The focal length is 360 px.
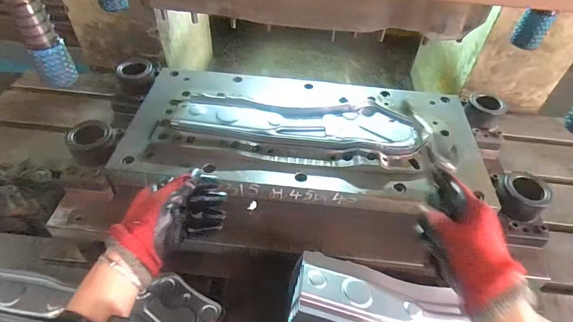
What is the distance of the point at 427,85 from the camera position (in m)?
1.408

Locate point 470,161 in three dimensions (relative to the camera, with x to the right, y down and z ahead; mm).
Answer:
(314, 0, 610)

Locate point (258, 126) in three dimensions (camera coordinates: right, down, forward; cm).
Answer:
(-4.7, -6.0, 61.4)

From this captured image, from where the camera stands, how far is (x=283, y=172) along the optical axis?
581 mm

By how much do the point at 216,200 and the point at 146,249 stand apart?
4.81 inches

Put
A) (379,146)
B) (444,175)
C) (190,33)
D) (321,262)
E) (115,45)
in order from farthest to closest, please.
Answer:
(190,33) → (115,45) → (379,146) → (321,262) → (444,175)

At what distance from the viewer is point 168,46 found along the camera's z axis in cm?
108.2

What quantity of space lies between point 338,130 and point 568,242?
1.843 feet

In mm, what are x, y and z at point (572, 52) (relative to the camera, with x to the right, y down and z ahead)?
(752, -285, 939)

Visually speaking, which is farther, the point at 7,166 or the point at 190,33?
the point at 190,33

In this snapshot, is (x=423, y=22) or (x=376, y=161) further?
(x=376, y=161)

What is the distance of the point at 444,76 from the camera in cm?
118.4

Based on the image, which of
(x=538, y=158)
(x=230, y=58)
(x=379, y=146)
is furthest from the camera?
(x=230, y=58)

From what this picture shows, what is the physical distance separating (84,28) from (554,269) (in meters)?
1.320

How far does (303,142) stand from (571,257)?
0.626m

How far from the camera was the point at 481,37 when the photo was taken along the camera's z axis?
3.213ft

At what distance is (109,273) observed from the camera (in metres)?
0.376

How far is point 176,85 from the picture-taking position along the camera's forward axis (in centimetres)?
70.0

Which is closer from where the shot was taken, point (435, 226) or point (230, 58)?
point (435, 226)

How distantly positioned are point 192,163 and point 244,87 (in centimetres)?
21.4

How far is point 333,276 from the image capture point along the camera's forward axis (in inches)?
19.64

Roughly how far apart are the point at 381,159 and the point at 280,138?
0.564ft

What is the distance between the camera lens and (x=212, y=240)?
1.933 ft
